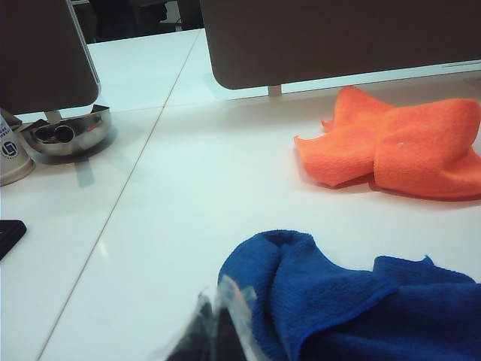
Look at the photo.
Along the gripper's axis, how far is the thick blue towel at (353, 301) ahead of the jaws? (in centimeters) 7.1
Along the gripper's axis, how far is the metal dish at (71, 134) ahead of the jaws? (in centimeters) 36.3
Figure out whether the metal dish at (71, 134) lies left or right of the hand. left
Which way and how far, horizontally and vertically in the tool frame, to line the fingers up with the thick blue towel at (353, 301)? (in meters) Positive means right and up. (0.068, -0.073)
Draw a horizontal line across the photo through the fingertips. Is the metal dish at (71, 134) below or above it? above
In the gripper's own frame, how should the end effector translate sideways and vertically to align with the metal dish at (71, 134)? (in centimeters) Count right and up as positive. (-22.8, -8.8)
